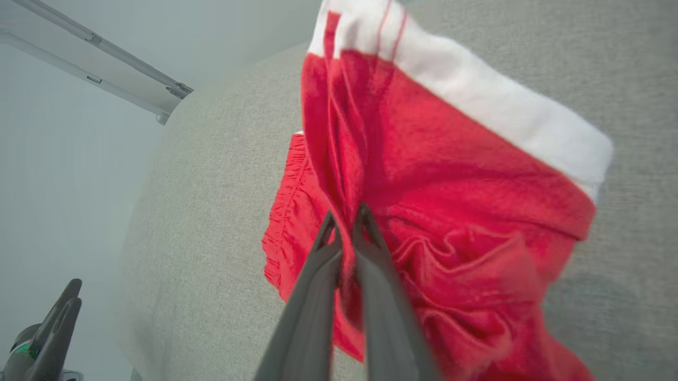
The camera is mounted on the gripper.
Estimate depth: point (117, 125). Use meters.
0.813m
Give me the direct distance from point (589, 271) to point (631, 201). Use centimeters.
4.1cm
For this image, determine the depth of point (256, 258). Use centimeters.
24.1cm
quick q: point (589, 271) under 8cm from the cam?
No
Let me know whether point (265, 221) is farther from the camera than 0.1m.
Yes
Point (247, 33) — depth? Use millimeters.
670mm
